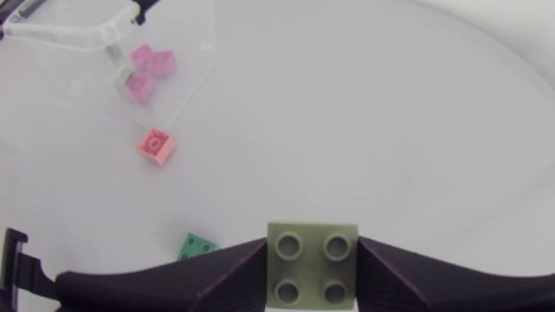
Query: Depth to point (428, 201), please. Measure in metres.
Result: 0.291 m
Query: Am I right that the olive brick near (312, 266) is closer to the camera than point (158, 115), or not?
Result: yes
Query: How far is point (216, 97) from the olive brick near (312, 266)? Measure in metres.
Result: 0.309 m
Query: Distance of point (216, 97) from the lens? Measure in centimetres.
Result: 36.8 cm
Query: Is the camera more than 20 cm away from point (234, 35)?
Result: yes
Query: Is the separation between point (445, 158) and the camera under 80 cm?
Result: yes
